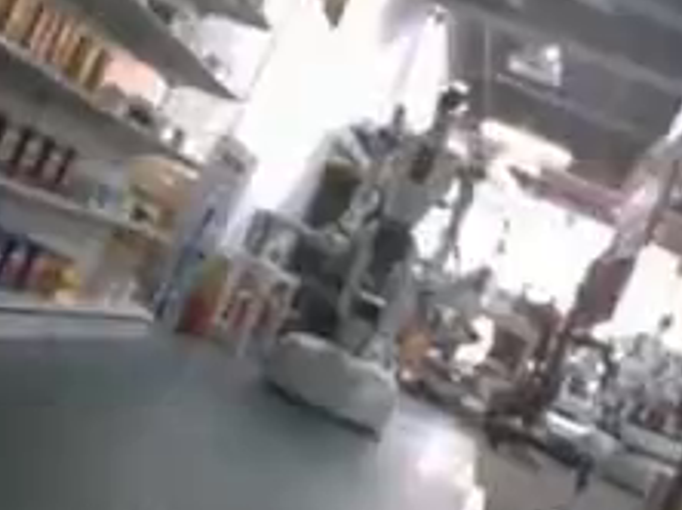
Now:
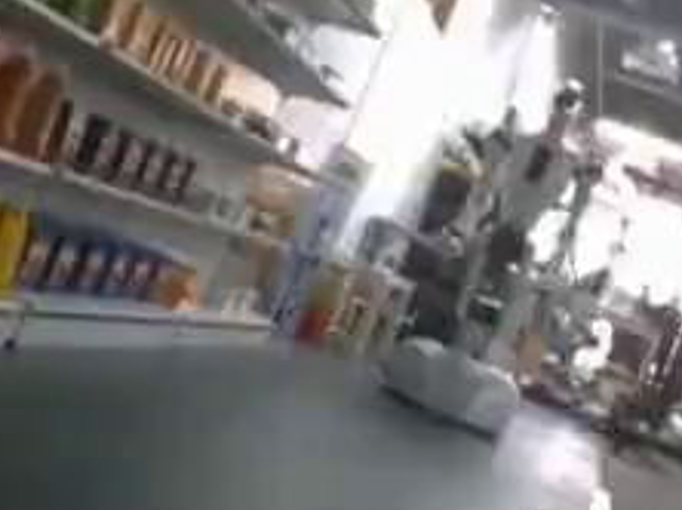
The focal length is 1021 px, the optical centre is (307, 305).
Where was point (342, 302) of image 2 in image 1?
[227, 295]
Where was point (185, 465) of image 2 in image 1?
[51, 464]
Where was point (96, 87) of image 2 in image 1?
out of view
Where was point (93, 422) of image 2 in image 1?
out of view
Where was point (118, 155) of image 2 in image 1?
out of view
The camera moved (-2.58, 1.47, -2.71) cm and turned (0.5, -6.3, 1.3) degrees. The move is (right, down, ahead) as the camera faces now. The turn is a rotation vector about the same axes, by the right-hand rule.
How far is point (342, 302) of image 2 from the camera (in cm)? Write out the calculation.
Same point in image 1: (227, 295)
Lens distortion: small
Corrected for the turn = (227, 295) rotated by (-0.5, 6.3, -1.3) degrees = (339, 304)
Parallax in x = 339 - 342 = -3 px, too small to triangulate
Depth ≈ 588.6 cm
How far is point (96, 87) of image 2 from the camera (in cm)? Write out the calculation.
Same point in image 1: out of view, so can't triangulate
Depth ≈ 282.3 cm
